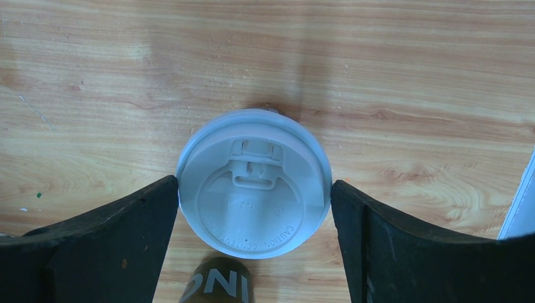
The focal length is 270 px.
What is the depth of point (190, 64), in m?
0.221
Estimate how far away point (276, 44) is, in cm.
21.6
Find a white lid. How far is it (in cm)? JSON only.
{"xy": [253, 173], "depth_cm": 13.9}
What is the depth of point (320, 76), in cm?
22.4
